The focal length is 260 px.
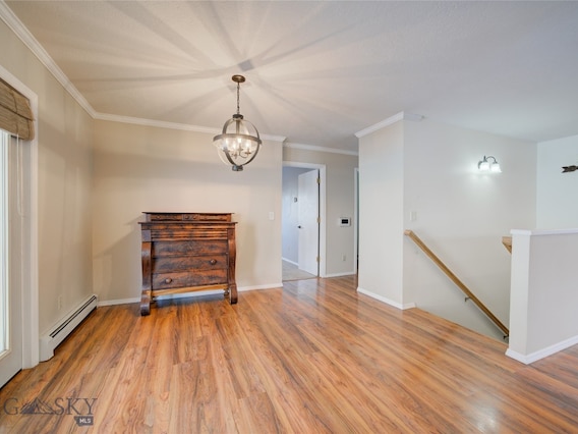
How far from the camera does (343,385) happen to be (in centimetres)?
175

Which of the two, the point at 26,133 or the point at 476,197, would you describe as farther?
the point at 476,197

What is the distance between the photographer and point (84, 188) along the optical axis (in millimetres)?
3062

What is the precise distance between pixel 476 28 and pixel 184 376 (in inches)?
123

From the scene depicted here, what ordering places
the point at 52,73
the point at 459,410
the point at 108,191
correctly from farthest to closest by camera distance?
the point at 108,191, the point at 52,73, the point at 459,410

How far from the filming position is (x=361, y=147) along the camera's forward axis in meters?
3.89

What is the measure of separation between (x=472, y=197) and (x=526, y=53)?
2.12m

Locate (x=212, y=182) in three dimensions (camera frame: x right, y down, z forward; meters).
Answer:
(-1.11, -0.49, 3.80)

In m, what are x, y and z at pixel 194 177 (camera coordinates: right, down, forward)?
(-1.33, -0.56, 3.73)

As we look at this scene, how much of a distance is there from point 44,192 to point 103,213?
4.04 ft

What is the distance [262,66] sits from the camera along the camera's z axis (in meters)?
2.19

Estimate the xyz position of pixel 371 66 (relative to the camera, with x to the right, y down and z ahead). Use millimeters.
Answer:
(704, -1269, 2162)

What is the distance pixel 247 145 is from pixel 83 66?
60.7 inches

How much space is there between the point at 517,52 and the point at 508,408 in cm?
250

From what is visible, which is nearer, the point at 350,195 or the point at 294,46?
the point at 294,46

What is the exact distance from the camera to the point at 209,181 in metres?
3.79

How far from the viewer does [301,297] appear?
3.62 metres

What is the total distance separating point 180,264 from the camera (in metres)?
3.19

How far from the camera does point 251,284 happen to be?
13.1 ft

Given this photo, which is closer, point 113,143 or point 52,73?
point 52,73

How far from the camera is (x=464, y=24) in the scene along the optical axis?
1664 mm

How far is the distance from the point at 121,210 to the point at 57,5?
2286mm

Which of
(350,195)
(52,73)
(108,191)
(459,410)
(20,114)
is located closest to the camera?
(459,410)
